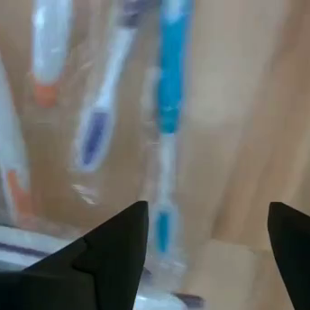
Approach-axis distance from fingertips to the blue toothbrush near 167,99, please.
I'd say 44 millimetres.

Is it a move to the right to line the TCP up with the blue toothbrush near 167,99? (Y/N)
N

